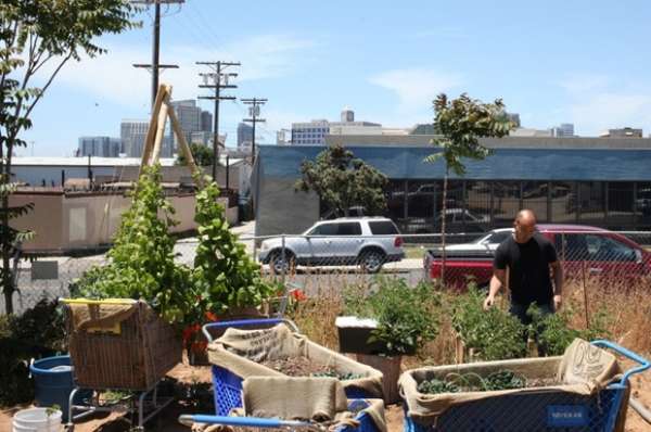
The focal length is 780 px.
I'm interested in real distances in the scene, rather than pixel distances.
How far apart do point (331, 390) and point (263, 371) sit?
980mm

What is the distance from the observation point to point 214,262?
725 centimetres

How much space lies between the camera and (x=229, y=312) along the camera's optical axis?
718 cm

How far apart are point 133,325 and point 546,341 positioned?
329 centimetres

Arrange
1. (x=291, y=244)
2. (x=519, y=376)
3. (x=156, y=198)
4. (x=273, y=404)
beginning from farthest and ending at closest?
1. (x=291, y=244)
2. (x=156, y=198)
3. (x=519, y=376)
4. (x=273, y=404)

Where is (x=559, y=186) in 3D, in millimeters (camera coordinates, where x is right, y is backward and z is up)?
(10410, -34625, 1328)

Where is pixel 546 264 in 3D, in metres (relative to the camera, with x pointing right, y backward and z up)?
(2.04, -7.20, -0.45)

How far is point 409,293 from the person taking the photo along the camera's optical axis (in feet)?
24.9

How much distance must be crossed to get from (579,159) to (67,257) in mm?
21689

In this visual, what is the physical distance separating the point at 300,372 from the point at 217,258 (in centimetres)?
205

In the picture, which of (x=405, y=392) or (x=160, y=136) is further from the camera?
(x=160, y=136)

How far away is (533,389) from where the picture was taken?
4.36 metres

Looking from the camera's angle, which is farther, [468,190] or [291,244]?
[468,190]

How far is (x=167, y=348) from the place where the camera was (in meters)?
6.66

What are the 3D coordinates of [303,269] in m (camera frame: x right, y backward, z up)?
(-0.32, -11.36, -0.78)

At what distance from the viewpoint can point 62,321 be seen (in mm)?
8336

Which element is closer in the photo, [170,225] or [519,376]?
[519,376]

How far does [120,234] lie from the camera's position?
7.44 metres

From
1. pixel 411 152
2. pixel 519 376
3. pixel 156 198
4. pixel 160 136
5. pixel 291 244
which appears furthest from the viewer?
pixel 411 152

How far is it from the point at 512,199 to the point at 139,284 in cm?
2965

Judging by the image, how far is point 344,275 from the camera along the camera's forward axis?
33.4 ft

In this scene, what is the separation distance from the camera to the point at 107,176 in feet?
238

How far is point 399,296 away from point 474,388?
97.1 inches
